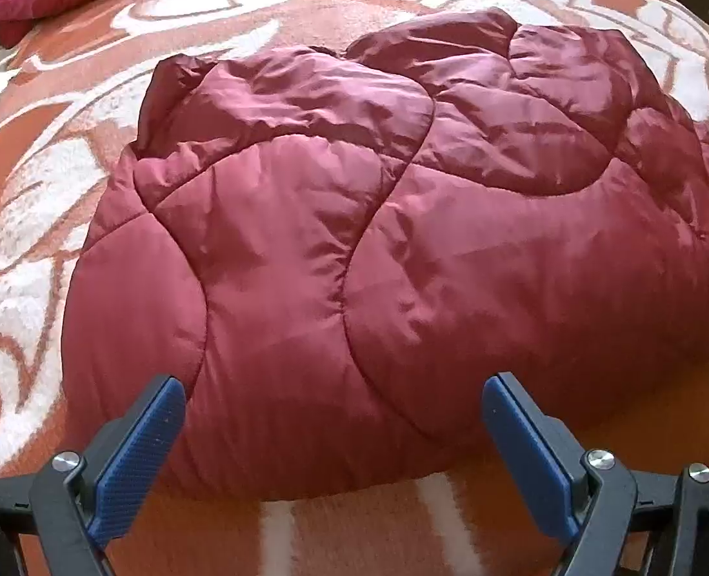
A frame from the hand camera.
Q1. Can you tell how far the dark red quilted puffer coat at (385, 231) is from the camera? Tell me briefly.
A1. Looks like 0.169 m.

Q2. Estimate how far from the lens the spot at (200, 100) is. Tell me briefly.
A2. Around 0.229 m.

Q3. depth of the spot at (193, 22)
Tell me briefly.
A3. That's 0.490 m.

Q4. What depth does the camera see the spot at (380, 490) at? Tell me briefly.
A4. Maybe 0.204 m.

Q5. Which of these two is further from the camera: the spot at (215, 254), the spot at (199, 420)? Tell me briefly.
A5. The spot at (215, 254) is deeper.

